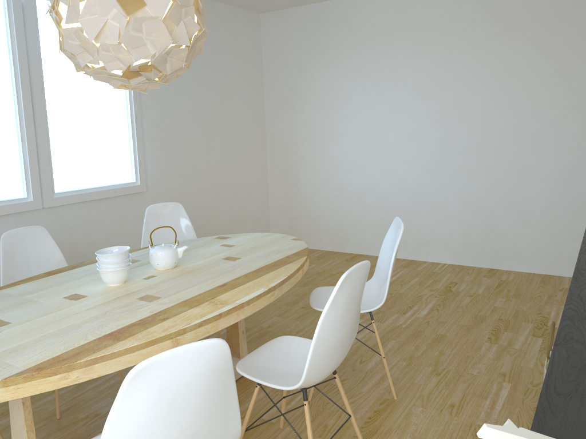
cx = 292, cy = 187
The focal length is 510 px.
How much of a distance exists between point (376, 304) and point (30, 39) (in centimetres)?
291

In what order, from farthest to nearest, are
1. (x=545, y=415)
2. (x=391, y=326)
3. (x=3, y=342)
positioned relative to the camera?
1. (x=391, y=326)
2. (x=3, y=342)
3. (x=545, y=415)

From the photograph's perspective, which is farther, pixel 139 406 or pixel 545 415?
pixel 139 406

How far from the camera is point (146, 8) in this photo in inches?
75.2

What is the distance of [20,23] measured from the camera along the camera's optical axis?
3.44m

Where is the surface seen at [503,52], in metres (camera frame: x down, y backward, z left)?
(-1.20, -4.48, -1.87)

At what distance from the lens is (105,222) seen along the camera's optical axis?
4116 mm

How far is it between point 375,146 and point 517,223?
5.05 ft

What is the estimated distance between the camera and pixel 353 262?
17.0 ft

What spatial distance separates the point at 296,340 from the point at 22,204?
2.33 m

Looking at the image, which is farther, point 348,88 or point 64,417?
point 348,88

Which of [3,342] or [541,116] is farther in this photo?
[541,116]

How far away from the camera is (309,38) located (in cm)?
550

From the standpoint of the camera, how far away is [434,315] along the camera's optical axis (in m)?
3.68

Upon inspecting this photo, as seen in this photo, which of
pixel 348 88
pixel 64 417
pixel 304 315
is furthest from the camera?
pixel 348 88

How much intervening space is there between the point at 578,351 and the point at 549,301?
10.7 ft

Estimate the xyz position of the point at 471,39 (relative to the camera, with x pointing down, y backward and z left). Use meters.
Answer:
(-1.35, -4.61, -1.62)

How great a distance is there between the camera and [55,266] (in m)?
2.97

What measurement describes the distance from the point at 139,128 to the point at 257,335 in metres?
2.05

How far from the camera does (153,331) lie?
5.71ft

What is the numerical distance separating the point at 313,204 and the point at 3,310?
13.0 feet

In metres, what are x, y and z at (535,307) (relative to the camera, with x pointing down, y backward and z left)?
(0.89, -3.75, -1.80)

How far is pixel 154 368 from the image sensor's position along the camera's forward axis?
3.79ft
